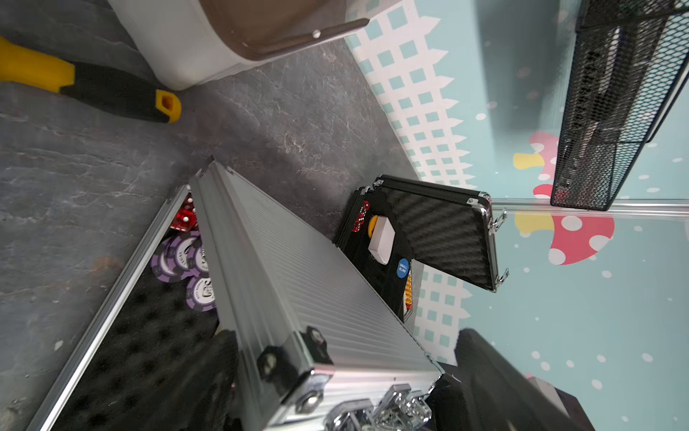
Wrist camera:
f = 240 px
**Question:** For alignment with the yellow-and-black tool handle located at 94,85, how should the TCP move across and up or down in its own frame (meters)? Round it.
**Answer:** Go 0.18 meters left and 0.08 meters up.

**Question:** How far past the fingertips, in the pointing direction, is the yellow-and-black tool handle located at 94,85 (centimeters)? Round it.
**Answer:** About 12 centimeters.

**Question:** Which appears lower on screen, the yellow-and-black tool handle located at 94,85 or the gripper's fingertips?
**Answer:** In the image, the gripper's fingertips appear lower than the yellow-and-black tool handle located at 94,85.

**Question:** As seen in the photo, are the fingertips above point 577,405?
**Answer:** Yes.

